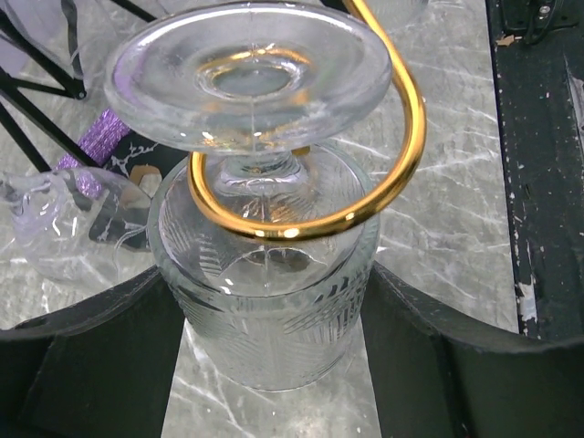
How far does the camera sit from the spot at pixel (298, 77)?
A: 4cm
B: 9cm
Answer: B
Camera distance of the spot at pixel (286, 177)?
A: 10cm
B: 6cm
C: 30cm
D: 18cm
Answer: A
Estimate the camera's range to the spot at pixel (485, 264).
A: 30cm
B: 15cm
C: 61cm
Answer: A
